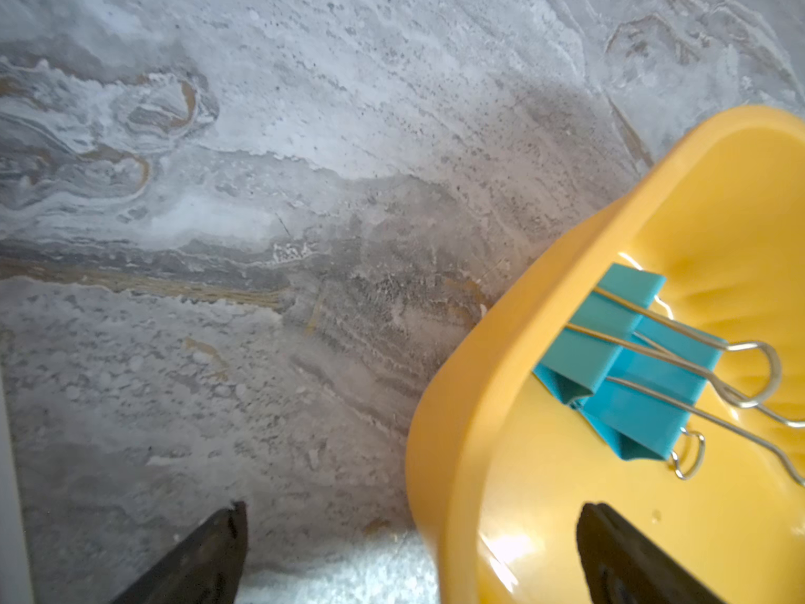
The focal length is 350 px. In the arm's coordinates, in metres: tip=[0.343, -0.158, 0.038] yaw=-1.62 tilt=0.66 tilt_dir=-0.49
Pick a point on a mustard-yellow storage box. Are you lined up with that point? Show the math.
Mustard-yellow storage box: at (789, 224)
Where the gripper would land if lowered vertically: (392, 484)
Error right in the picture ≈ 0.105 m
Error up in the picture ≈ 0.074 m
Picture right, in the arm's axes = (cos(yaw), sin(yaw)) = (cos(-1.62), sin(-1.62)) = (-0.049, -0.999)
Picture up, in the arm's axes = (-sin(yaw), cos(yaw)) = (0.999, -0.049)
Move = error right × picture right + error up × picture up = 0.105 × (-0.049, -0.999) + 0.074 × (0.999, -0.049) = (0.069, -0.109) m
Goal = tip + move = (0.343, -0.158) + (0.069, -0.109) = (0.412, -0.267) m
Distance to move = √(0.069² + (-0.109)²) = 0.129 m
Lined up (within 0.02 m)? 0.129 ≥ 0.02, so no
